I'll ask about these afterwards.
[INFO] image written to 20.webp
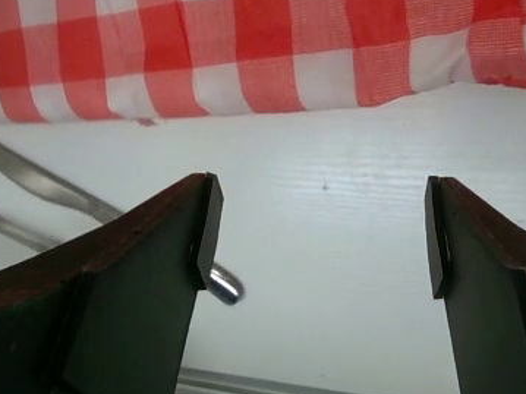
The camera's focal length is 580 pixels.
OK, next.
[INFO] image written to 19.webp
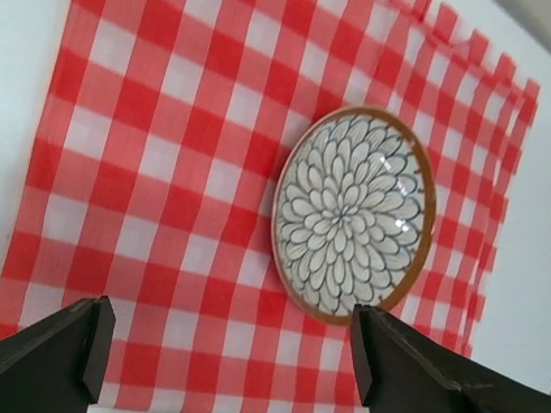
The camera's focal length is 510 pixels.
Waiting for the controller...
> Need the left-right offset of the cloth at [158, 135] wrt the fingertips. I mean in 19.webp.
6.6 centimeters left
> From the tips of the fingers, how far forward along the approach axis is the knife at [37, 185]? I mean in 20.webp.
roughly 12.8 centimeters
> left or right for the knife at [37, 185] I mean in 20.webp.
left
